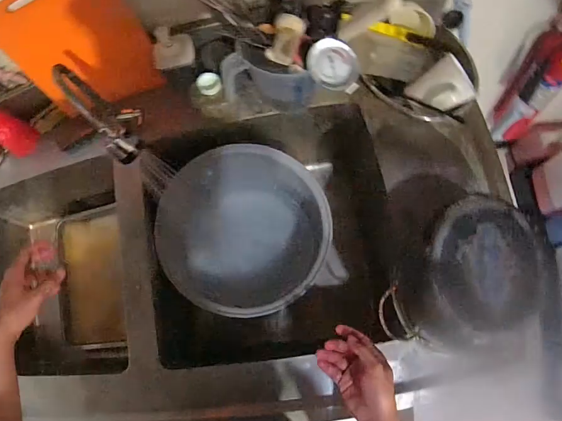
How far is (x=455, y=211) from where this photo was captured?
0.517 m

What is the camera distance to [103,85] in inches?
26.07

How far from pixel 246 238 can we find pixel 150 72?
0.390 m

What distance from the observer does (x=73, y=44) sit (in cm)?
60.1

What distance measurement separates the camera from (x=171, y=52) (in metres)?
0.655

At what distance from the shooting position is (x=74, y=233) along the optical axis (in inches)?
38.99

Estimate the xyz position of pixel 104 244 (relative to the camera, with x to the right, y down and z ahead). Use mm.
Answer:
(-484, 90, 986)

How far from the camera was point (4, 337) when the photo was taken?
359mm

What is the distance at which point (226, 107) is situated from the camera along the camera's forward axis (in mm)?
716

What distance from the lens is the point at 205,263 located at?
0.815 metres

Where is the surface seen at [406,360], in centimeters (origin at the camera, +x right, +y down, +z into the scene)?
(23.3, 24.5, 62.0)

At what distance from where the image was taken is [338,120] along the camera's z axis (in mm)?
872

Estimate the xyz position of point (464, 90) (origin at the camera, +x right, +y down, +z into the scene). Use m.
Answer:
(0.343, -0.220, 0.625)
